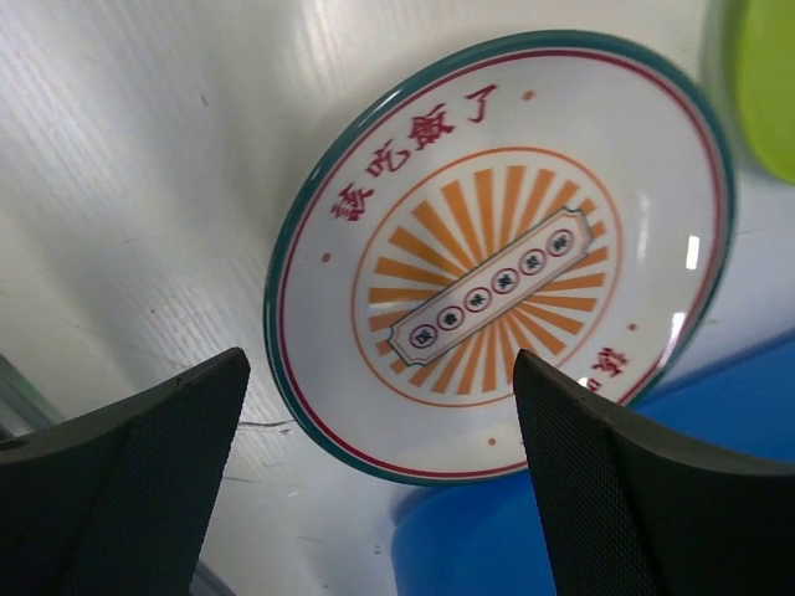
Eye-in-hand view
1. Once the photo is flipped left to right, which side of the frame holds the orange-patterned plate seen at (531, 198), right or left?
left
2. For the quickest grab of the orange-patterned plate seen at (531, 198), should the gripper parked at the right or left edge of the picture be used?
right
